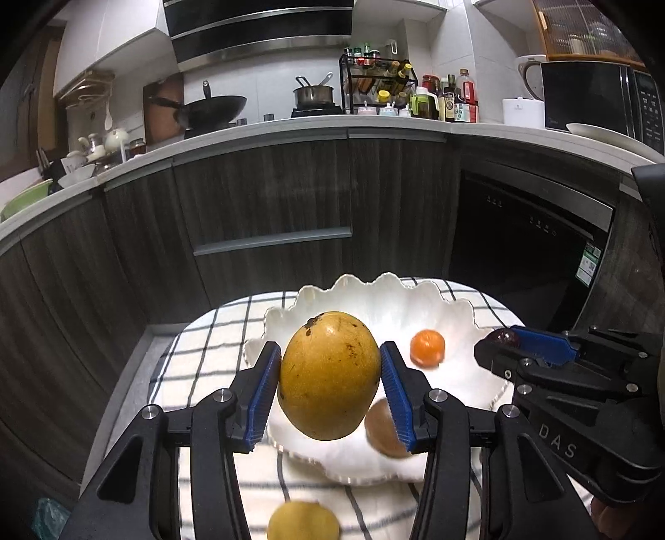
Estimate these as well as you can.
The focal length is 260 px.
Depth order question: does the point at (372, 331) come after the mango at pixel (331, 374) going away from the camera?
Yes.
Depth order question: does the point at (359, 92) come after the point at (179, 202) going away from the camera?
Yes.
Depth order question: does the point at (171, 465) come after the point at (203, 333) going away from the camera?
No.
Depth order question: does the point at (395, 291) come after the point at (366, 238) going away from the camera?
No.
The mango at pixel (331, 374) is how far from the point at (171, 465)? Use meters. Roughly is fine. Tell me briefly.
0.07 m
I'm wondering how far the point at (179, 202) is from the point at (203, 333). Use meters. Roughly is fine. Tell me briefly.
~0.61 m
